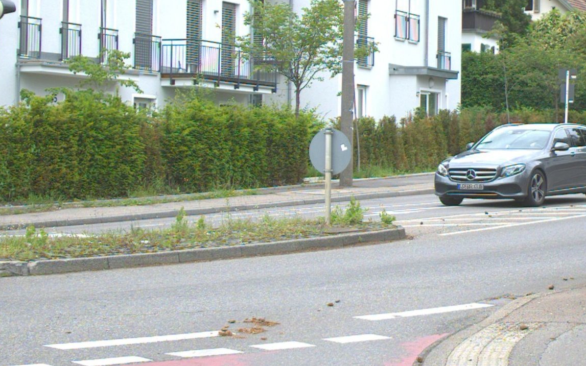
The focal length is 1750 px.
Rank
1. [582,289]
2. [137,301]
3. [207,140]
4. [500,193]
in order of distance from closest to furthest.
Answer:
[137,301], [582,289], [500,193], [207,140]

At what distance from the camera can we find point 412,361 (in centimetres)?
1171

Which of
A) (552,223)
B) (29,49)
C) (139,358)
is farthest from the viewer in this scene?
(29,49)

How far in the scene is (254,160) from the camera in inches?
1501

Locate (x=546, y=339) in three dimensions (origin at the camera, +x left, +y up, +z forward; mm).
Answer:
(-1833, -1124, 12624)

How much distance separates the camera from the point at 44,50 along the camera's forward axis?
43.6 meters

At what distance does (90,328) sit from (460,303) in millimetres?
3599

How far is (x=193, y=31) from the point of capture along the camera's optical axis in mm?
49902

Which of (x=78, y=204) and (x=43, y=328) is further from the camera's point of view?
(x=78, y=204)

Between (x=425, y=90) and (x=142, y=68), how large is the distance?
23.9 metres

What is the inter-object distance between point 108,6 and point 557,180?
1827cm

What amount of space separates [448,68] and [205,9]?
1439 centimetres

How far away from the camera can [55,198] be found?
32504 mm

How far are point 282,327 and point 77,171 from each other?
20.6 m

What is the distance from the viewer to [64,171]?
33.1 m

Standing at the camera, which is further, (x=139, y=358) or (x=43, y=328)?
(x=43, y=328)

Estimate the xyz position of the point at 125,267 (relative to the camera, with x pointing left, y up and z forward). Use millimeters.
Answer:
(1682, -848, 17753)

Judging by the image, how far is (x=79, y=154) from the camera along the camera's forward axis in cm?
3334

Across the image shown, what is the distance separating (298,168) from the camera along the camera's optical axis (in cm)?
3979

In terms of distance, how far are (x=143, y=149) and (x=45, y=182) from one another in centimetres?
278

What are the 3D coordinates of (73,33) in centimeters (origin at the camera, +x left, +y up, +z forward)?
(553, 375, 4432)

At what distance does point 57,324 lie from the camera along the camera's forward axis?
13.2 metres

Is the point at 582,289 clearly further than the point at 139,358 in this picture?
Yes
